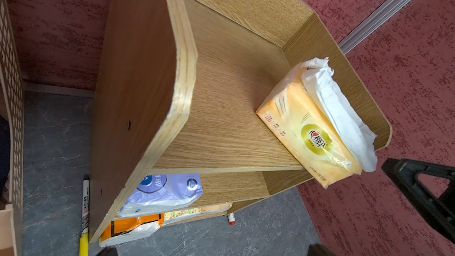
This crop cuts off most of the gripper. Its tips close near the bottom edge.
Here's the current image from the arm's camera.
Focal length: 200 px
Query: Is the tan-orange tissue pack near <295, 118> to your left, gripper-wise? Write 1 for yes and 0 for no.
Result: 0
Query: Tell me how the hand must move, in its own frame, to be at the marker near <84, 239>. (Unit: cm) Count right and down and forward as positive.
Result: -22.6, 21.1, 17.8
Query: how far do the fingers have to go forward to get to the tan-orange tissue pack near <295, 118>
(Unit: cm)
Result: 15.0
